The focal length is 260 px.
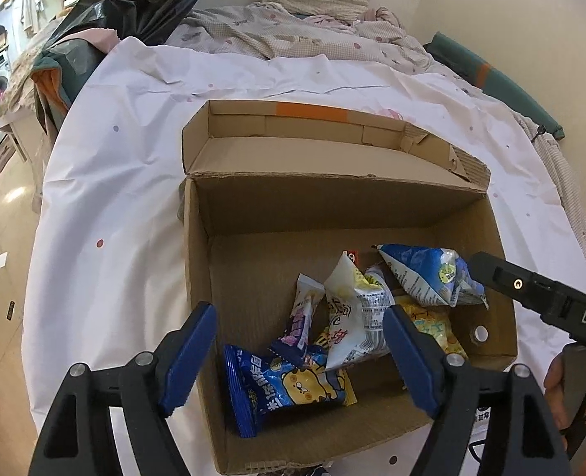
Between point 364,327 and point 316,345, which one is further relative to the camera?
point 316,345

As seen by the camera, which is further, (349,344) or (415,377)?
(349,344)

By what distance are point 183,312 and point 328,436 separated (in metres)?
0.168

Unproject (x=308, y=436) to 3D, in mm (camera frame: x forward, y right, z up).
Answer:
(138, 10, -136)

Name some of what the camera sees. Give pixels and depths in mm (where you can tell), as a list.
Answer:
- thin white stick pack (304, 309): 203 mm
- floor (1, 239)
- blue Lonely God bag (426, 276): 209 mm
- black bag (143, 4)
- open cardboard box (339, 204): 206 mm
- blue bear pack (293, 385): 161 mm

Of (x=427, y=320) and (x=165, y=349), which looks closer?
(x=165, y=349)

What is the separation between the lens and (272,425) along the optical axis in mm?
157

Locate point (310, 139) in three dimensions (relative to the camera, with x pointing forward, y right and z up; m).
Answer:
(0.310, 0.021, 0.125)

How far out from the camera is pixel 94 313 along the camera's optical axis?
0.647ft

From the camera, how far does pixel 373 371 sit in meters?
0.213

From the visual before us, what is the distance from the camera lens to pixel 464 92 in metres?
0.638

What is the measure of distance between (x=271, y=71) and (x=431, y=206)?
54.0 cm

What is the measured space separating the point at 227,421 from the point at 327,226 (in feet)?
0.649

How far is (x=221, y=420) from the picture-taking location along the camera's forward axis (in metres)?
0.138

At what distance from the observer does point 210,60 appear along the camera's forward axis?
0.480m

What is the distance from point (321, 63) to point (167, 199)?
573mm

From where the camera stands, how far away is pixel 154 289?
22.8 centimetres

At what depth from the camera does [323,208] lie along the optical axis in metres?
0.210
